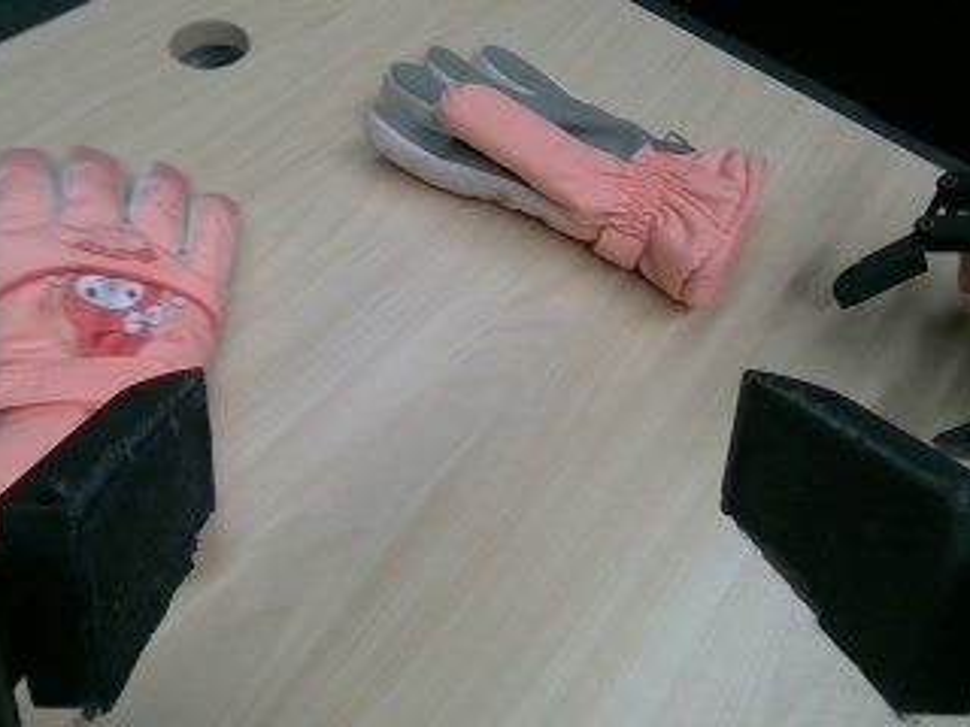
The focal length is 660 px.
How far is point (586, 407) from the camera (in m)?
0.309
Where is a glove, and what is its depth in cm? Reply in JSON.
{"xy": [480, 128], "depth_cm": 32.6}
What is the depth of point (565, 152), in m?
0.324
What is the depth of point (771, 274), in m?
0.360
